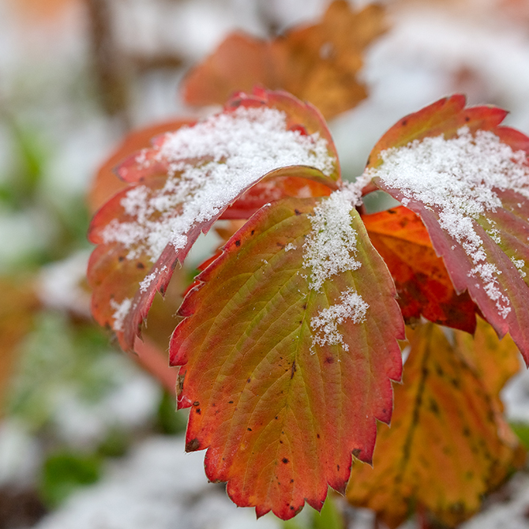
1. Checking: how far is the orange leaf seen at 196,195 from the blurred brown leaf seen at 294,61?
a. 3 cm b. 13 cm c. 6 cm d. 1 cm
c. 6 cm
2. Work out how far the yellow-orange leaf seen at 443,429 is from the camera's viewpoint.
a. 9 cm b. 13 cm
b. 13 cm
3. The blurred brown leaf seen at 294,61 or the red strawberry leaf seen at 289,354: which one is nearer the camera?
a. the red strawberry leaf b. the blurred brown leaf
a. the red strawberry leaf
